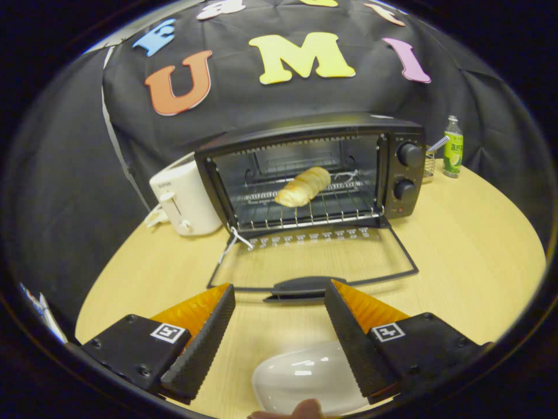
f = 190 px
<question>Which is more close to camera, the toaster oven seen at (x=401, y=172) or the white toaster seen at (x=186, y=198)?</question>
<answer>The toaster oven.</answer>
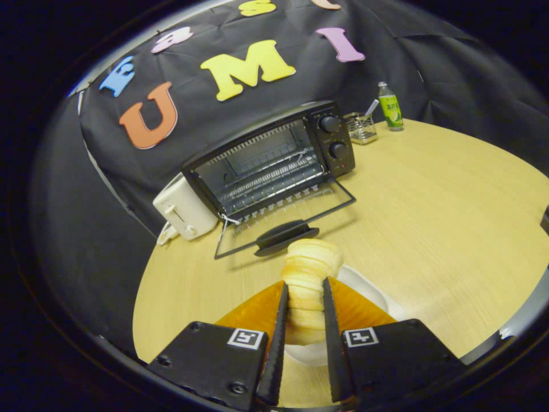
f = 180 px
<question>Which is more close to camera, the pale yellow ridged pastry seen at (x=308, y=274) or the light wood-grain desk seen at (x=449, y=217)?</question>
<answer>The pale yellow ridged pastry.</answer>
